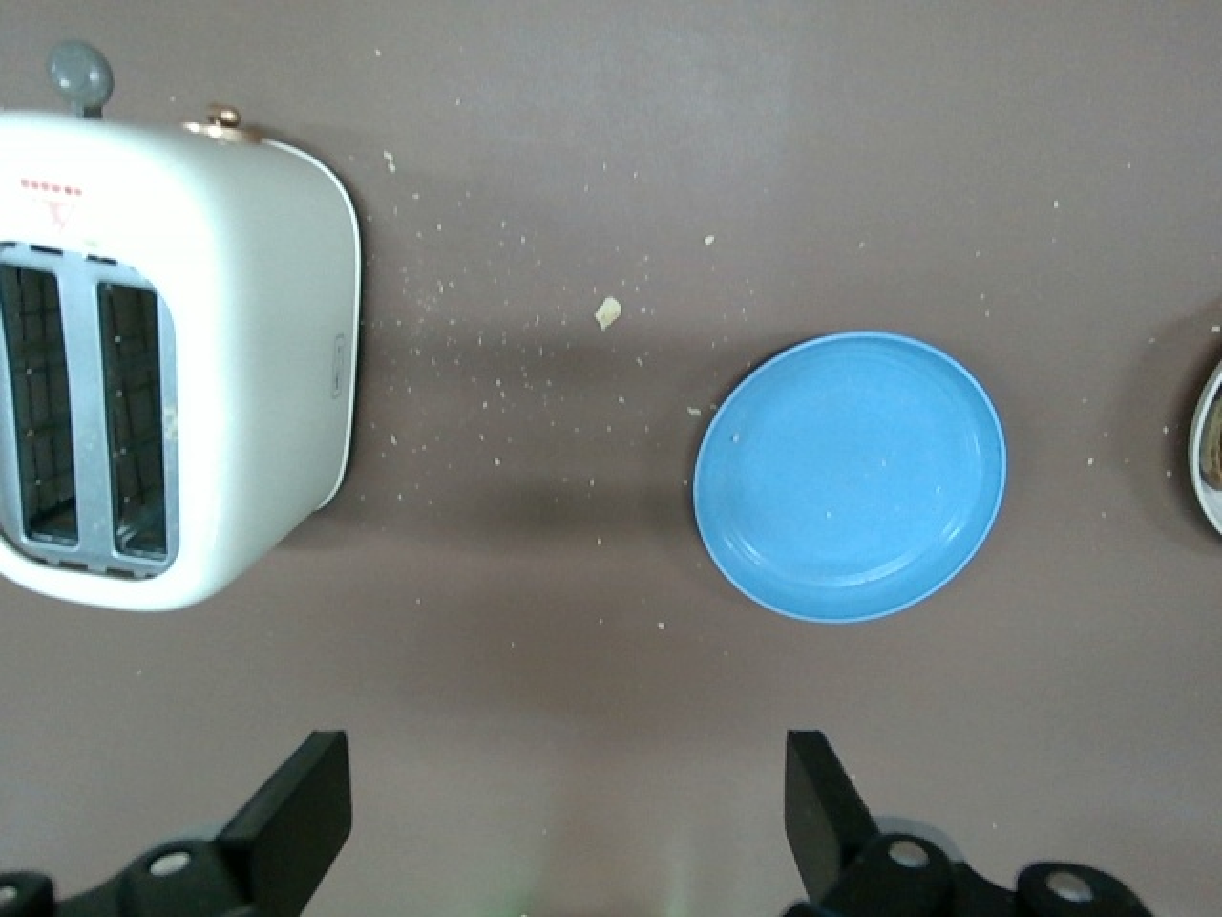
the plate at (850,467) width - 19.9 cm
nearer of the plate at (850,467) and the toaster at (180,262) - The toaster
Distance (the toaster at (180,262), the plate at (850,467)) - 39.2 cm
